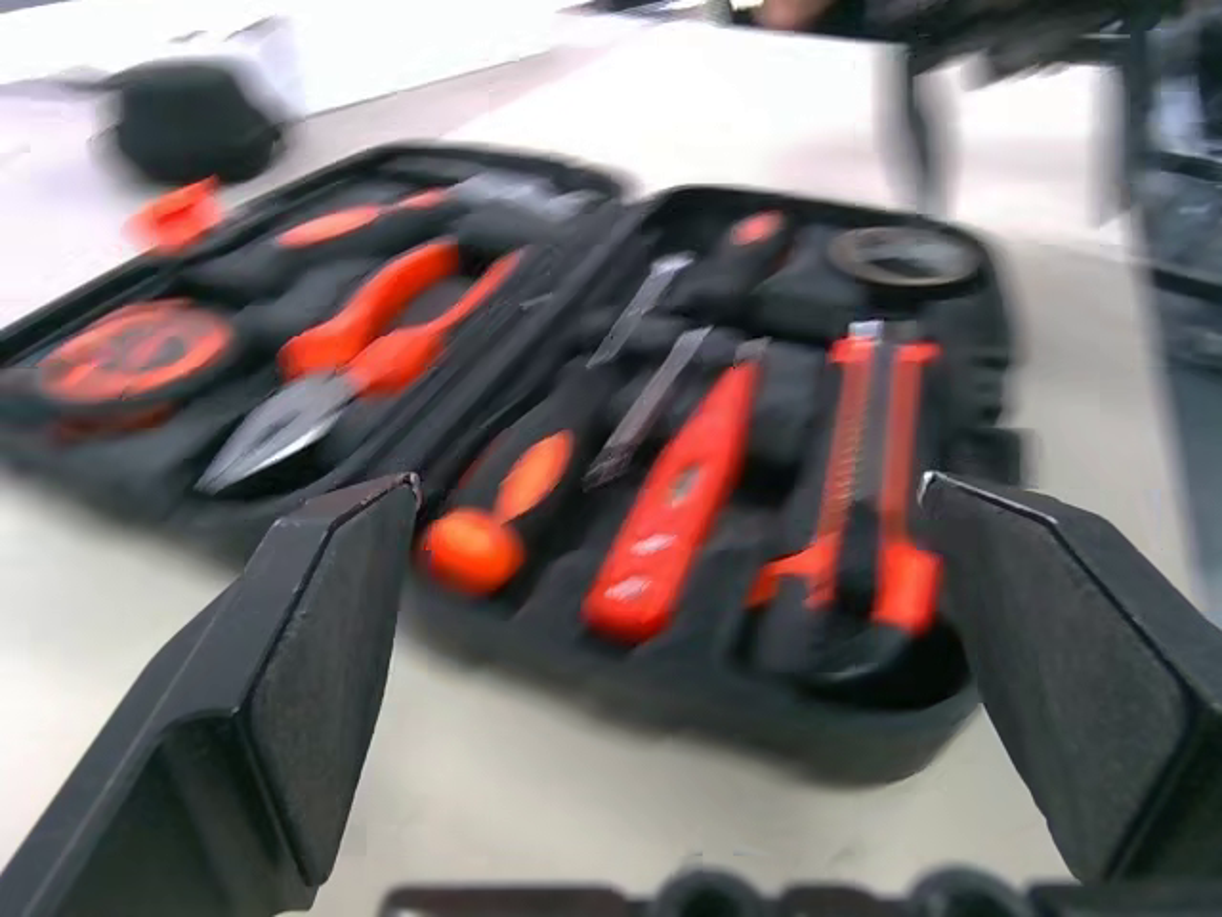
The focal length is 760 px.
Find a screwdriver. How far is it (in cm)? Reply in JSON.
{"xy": [697, 469], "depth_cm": 19.5}
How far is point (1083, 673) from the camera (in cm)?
7.0
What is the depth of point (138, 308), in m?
0.244
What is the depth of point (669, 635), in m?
0.153
